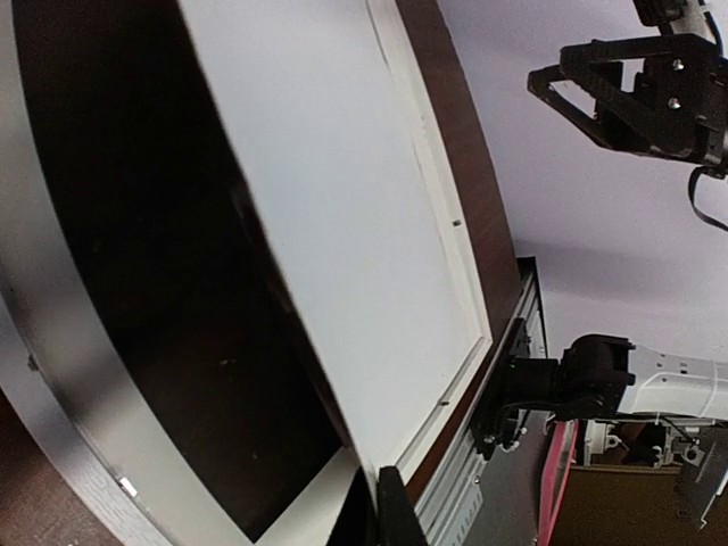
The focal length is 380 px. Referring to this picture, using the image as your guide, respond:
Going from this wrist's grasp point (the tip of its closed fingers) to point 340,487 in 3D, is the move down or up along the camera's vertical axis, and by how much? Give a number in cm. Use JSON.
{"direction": "down", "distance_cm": 6.7}

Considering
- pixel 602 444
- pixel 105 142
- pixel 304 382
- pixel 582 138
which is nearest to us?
pixel 105 142

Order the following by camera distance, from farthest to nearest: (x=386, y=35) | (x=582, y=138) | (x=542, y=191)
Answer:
1. (x=542, y=191)
2. (x=582, y=138)
3. (x=386, y=35)

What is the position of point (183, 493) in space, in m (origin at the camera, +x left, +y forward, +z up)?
(0.080, 0.132, -0.088)

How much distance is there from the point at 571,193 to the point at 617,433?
0.952 m

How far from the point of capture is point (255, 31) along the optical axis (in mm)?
177

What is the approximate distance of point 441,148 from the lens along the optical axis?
0.319 m

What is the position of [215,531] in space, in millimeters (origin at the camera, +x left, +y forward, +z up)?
(72, 139, -112)

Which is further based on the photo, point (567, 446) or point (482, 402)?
point (567, 446)

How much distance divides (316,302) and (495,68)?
16.33 inches

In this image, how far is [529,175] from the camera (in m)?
0.494

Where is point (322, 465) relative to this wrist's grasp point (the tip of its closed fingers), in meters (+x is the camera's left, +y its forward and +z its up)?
(0.030, 0.107, -0.050)

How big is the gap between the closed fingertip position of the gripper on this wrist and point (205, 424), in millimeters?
93

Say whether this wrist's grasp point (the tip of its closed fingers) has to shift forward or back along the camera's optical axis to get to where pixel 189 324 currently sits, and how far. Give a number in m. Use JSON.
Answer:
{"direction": "forward", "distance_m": 0.055}

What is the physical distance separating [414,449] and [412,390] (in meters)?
0.044

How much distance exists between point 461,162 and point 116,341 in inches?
14.10

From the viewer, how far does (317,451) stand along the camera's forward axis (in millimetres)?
199

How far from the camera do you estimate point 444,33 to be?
39.4 cm

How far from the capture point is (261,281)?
0.590 ft

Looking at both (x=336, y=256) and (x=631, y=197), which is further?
(x=631, y=197)

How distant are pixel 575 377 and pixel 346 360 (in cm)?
26.4

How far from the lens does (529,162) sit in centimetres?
48.3

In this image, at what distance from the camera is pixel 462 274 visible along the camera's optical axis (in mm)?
340

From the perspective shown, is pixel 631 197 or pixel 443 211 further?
pixel 631 197

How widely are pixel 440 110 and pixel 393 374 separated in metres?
0.264

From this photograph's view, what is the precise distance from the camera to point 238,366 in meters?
0.166

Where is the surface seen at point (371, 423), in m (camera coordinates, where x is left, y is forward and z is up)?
(0.001, 0.235, -0.089)
